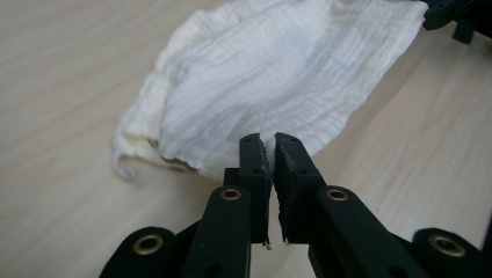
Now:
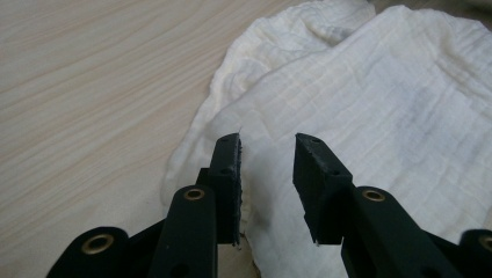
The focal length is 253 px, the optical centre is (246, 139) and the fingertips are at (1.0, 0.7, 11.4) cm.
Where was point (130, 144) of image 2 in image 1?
[87, 112]
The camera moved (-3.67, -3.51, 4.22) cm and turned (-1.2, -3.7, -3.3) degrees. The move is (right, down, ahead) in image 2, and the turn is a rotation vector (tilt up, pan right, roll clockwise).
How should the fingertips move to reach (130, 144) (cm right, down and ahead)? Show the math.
In image 1: (87, 112)
Lens distortion: small
Without the rotation = (87, 112) rotated by (1.2, 3.7, 3.3) degrees = (110, 99)
Disparity in y = 99 - 144 = -45 px
Pixels from centre = 99 - 139 = -40 px
Depth = (focal length * move down - pixels from centre * move ahead) / disparity = (253 * (-3.51) - (-40) * 4.22) / (-45) = (-888.03 - (-168.8)) / (-45) = -719.23 / (-45) = 16.0 cm
Right of the camera = (x - centre x) * depth / focal length = (130 - 246) * 16.0 / 253 = -7.3 cm
Down from the camera = (y - centre y) * depth / focal length = (144 - 139) * 16.0 / 253 = 0.3 cm
Offset = (right, down, depth) - fingertips = (-7.3, 0.3, 16.0) - (1.0, 0.7, 11.4) = (-8.3, -0.4, 4.6) cm
If I closed now, would that point be between the fingertips? no
